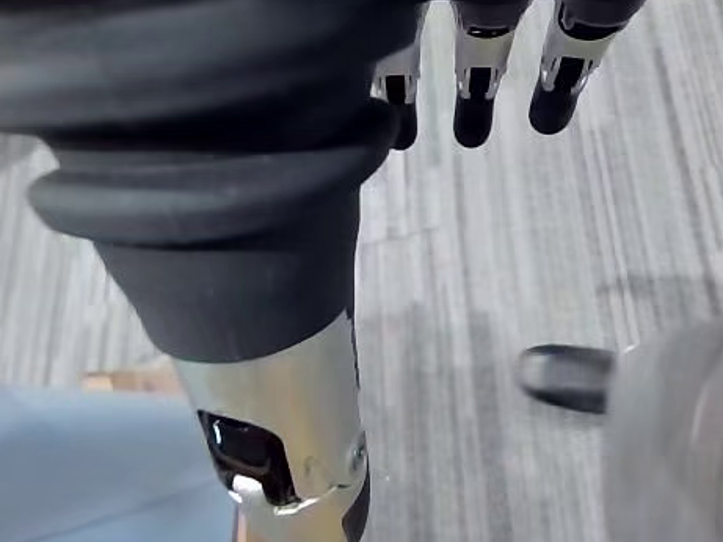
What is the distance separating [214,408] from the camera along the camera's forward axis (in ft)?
0.227

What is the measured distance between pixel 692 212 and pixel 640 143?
4.22 inches

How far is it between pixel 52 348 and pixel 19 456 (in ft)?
3.146

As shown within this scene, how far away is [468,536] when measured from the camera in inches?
22.91

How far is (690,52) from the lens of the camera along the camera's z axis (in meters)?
0.558

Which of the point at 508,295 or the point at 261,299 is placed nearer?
the point at 261,299

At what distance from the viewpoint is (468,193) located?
671 millimetres

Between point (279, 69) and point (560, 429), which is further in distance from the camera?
point (560, 429)

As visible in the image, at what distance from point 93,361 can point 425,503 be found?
83.0 cm

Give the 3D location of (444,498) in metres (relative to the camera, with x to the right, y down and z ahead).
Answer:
(0.106, 0.286, 0.607)

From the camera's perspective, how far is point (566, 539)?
1.714 ft

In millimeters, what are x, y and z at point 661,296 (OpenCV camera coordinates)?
(345, 30, 524)

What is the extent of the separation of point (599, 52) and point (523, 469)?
0.551 m

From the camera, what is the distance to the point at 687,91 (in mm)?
553

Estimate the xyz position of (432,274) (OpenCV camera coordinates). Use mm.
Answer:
(103, 5, 678)

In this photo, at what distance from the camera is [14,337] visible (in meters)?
1.334

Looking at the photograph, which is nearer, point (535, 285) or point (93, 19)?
point (93, 19)

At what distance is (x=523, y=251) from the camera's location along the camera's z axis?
2.012ft

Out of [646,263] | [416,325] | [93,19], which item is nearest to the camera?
[93,19]

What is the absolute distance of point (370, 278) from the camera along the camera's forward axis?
73.7cm

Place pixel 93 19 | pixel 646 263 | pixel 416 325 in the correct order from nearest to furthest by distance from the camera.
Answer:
pixel 93 19
pixel 646 263
pixel 416 325
